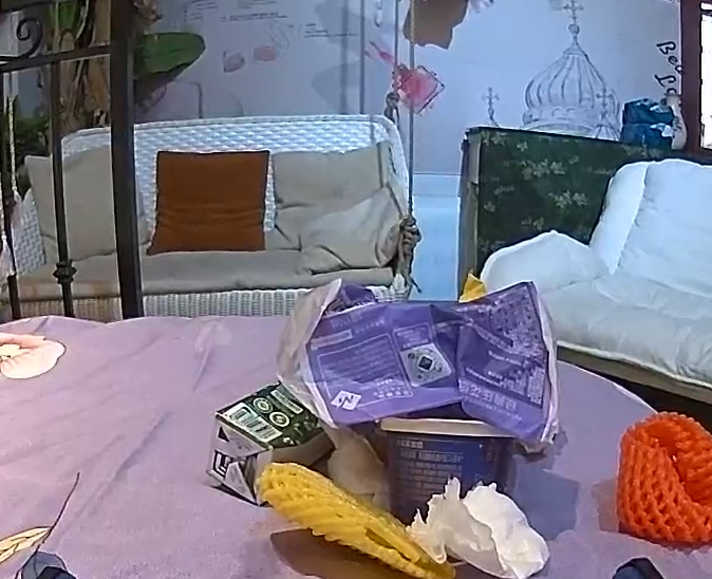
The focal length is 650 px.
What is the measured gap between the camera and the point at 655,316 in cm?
129.1

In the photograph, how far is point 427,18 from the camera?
2.627m

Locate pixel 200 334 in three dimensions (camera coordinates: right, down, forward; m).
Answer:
(-0.150, 0.041, 0.612)

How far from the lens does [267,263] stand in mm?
1740

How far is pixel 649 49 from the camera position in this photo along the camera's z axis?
2.595 m

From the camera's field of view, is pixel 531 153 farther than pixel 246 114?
No

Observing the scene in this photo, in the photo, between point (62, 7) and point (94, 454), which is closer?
point (94, 454)

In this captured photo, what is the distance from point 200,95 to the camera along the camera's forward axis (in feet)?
8.959

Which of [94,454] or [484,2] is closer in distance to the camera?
[94,454]

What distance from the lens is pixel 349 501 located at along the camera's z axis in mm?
298

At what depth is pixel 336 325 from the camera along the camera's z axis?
13.15 inches

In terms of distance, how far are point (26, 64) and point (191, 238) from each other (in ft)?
3.419

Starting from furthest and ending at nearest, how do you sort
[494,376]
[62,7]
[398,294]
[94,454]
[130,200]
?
[62,7]
[398,294]
[130,200]
[94,454]
[494,376]

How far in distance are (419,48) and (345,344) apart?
8.459 ft

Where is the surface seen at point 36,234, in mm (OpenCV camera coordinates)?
(-985, -198, 1839)

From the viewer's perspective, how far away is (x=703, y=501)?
30.4 cm

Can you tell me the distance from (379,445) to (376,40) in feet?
8.459

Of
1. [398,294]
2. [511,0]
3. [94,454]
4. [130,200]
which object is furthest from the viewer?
[511,0]

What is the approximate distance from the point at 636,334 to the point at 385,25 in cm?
189.8

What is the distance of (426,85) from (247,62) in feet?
2.533

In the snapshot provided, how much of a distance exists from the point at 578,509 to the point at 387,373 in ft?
0.481

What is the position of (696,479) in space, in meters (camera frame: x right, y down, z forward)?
(0.189, 0.099, 0.311)

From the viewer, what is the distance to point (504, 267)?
148.7cm
